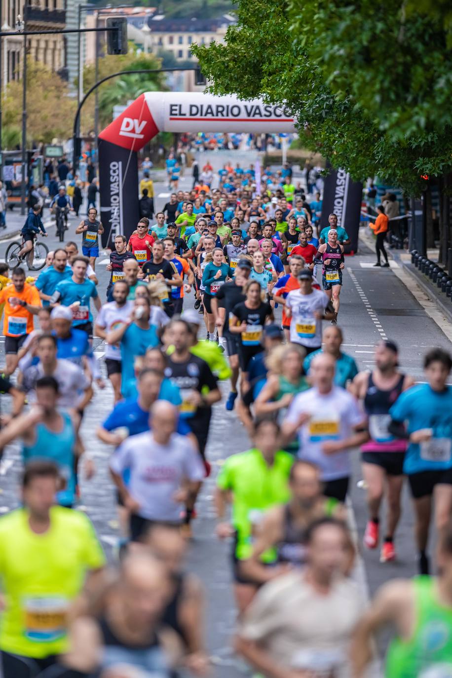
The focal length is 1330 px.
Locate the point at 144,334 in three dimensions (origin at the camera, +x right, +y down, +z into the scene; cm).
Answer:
(-76, -4, 1241)

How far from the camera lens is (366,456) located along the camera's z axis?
31.2 ft

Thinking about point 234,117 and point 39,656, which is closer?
point 39,656

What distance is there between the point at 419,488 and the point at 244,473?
195 centimetres

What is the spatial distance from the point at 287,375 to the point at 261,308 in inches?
181

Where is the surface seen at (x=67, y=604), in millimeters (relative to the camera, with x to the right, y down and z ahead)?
(-719, 1205, 6055)

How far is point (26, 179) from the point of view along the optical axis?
183ft

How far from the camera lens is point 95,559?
6195mm

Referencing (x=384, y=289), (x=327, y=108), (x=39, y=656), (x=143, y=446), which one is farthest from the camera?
(x=384, y=289)

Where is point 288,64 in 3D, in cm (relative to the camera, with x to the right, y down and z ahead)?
(128, -564, 2741)

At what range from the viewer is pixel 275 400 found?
9703 mm

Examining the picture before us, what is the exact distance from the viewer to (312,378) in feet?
29.4

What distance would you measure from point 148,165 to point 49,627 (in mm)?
74088

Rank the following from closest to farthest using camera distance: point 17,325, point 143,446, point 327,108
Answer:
point 143,446 < point 17,325 < point 327,108

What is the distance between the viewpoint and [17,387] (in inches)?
422

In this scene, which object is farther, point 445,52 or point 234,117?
point 234,117

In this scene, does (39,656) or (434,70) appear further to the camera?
(434,70)

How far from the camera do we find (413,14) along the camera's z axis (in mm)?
12586

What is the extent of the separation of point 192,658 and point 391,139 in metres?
15.0

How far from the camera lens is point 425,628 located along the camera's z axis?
16.8 feet

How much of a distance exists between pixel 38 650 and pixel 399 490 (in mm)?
4110

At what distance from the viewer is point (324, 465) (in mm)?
8656

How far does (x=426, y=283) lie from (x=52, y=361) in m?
21.9
